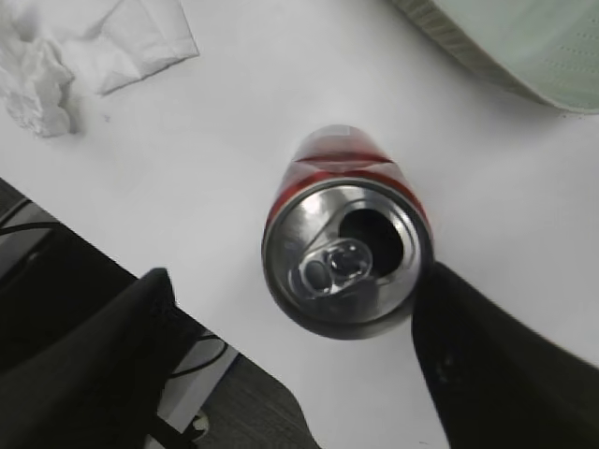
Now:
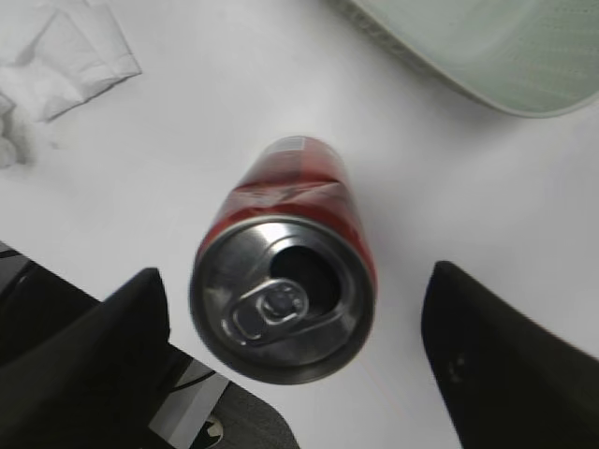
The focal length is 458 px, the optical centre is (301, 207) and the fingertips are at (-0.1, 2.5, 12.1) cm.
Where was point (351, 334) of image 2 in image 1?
[407, 296]
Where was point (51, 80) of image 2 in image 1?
[113, 56]
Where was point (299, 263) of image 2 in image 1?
[363, 227]
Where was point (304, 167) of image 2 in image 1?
[355, 148]
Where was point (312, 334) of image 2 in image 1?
[371, 294]
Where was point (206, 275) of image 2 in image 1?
[278, 232]
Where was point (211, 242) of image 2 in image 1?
[286, 201]
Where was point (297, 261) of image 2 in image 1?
[362, 225]
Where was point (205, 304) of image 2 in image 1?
[273, 261]
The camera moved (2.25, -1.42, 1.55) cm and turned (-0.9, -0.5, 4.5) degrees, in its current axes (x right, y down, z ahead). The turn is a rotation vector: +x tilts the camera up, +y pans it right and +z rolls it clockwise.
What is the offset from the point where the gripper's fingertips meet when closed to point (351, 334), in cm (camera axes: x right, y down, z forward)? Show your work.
Same point in image 1: (407, 296)
Lens distortion: small
Corrected for the turn = (407, 296) rotated by (0.9, 0.5, -4.5) degrees = (417, 280)
Disparity in x = 417 − 351 = 66 px
Pixels from centre = 417 − 301 = 116 px
Depth = (focal length × move right − pixels from centre × move ahead) ÷ disparity = (458 × 2.25 − 116 × 1.55) ÷ 66 = (1030.5 − 179.8) ÷ 66 = 850.7 ÷ 66 = 12.9 cm
Right of the camera = (x − centre x) × depth ÷ focal length = (351 − 301) × 12.9 ÷ 458 = 1.4 cm
Down from the camera = (y − centre y) × depth ÷ focal length = (334 − 207) × 12.9 ÷ 458 = 3.6 cm
From the fingertips = (right, down, depth) − fingertips = (1.4, 3.6, 12.9) − (-0.1, 2.5, 12.1) = (1.5, 1.1, 0.8) cm
Between the fingers? maybe
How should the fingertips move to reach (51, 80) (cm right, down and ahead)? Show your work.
Same point in image 1: (113, 56)
Lens distortion: small
Corrected for the turn = (113, 56) rotated by (0.9, 0.5, -4.5) degrees = (105, 64)
Disparity in x = 105 − 51 = 54 px
Pixels from centre = 105 − 301 = -196 px
Depth = (focal length × move right − pixels from centre × move ahead) ÷ disparity = (458 × 2.25 − (-196) × 1.55) ÷ 54 = (1030.5 − (-303.8)) ÷ 54 = 1334.3 ÷ 54 = 24.7 cm
Right of the camera ≈ -13.4 cm
Down from the camera ≈ -6.7 cm
From the fingertips = (right, down, depth) − fingertips = (-13.4, -6.7, 24.7) − (-0.1, 2.5, 12.1) = (-13.3, -9.2, 12.6) cm
Between the fingers? no
